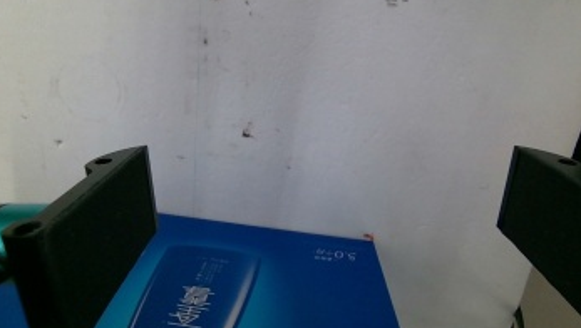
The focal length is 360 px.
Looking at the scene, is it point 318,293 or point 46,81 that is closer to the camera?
point 318,293

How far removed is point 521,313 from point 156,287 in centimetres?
32.0

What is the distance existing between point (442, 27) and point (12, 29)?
31.9 centimetres

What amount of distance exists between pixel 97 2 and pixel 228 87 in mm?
112

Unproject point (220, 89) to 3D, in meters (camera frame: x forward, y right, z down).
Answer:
(0.277, -0.054, -0.057)

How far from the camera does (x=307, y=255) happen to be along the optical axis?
0.916 feet

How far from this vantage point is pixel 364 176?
296 mm

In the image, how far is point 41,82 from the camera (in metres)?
0.28

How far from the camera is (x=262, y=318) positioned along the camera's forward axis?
212 millimetres

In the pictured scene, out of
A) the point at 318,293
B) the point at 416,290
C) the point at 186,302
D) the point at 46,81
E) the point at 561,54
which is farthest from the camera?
the point at 416,290

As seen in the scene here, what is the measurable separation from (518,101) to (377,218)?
0.14 m

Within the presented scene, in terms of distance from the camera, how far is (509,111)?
0.28 meters

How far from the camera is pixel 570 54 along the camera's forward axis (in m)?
0.26

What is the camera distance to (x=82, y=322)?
0.232 ft

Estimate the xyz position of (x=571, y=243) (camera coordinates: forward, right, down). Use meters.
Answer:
(0.076, 0.059, 0.017)

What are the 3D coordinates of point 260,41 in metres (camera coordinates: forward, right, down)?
(0.265, -0.022, -0.091)

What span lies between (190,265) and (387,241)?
0.542ft

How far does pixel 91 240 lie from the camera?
7.4 centimetres

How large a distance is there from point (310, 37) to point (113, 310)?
21.5 cm

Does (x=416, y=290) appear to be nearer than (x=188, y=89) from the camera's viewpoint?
No

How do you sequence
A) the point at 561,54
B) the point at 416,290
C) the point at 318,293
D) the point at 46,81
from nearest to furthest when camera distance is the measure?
1. the point at 318,293
2. the point at 561,54
3. the point at 46,81
4. the point at 416,290

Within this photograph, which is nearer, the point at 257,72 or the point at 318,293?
the point at 318,293

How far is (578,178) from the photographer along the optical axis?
0.07 m
